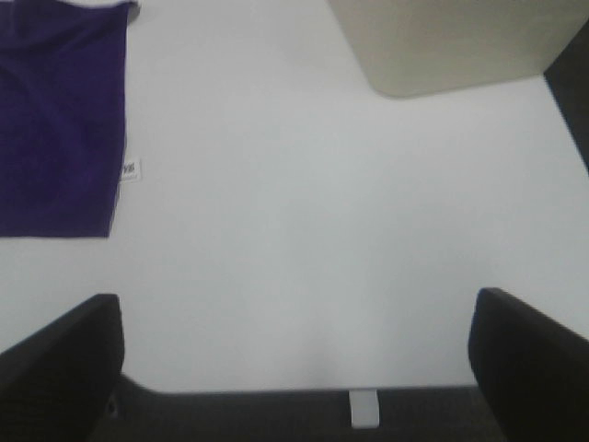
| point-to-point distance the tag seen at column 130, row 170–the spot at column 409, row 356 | 291 mm. |
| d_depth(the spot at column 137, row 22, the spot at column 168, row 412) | 200 mm. |
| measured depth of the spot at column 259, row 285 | 376 mm. |
